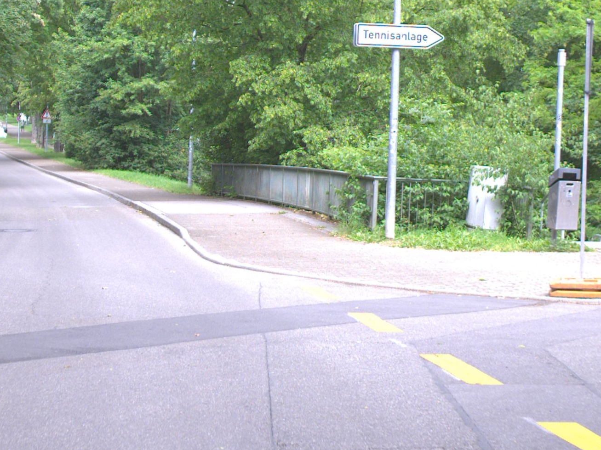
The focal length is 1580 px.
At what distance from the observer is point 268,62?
39.9 metres

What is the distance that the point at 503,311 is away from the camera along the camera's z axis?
15.8m

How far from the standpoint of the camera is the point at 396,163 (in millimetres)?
26580

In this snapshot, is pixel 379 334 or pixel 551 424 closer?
pixel 551 424

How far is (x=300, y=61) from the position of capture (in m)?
39.7

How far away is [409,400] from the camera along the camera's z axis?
10.1m

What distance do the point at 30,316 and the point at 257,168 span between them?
94.8 ft

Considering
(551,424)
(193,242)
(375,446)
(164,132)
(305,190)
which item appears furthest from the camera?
(164,132)

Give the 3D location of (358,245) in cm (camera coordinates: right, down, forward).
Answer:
(85, 30, 2321)

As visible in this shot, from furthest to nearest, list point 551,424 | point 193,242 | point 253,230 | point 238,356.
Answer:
point 253,230, point 193,242, point 238,356, point 551,424

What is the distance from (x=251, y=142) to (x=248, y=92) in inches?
143

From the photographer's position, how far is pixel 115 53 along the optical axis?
250 feet

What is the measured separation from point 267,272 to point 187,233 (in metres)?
7.78

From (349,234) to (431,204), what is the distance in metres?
1.56

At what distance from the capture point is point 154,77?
7581cm

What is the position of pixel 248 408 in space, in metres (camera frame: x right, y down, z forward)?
(-0.32, 1.12, 9.68)

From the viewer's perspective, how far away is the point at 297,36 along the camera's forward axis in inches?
1593

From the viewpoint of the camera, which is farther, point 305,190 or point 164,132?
point 164,132

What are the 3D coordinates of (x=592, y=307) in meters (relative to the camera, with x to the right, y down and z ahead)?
(3.00, 0.84, 16.35)

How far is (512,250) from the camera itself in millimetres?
22307

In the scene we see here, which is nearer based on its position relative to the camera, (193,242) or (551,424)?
(551,424)

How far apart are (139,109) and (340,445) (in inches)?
2709

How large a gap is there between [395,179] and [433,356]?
50.0 ft
